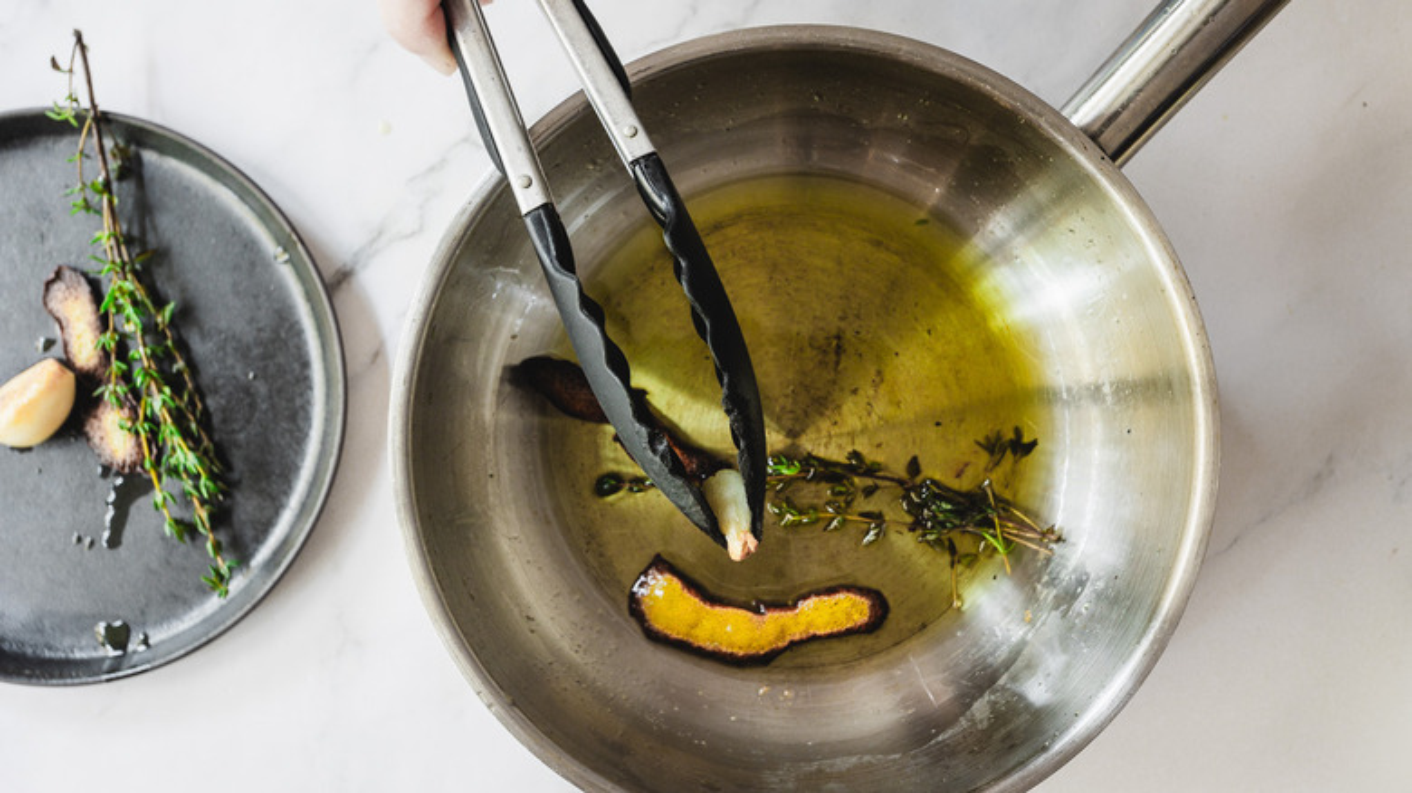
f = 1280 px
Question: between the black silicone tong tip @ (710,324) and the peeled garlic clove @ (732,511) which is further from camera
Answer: The peeled garlic clove

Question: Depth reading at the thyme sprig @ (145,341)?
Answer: About 15.2 inches

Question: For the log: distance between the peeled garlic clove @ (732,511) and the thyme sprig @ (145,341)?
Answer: About 7.4 inches

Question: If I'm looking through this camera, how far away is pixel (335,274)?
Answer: About 15.2 inches

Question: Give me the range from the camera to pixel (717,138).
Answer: About 14.3 inches

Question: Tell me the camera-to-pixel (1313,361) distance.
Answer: About 14.8 inches

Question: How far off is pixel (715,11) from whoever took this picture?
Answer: About 15.0 inches

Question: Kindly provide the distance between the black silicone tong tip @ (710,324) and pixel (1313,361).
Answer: About 7.7 inches

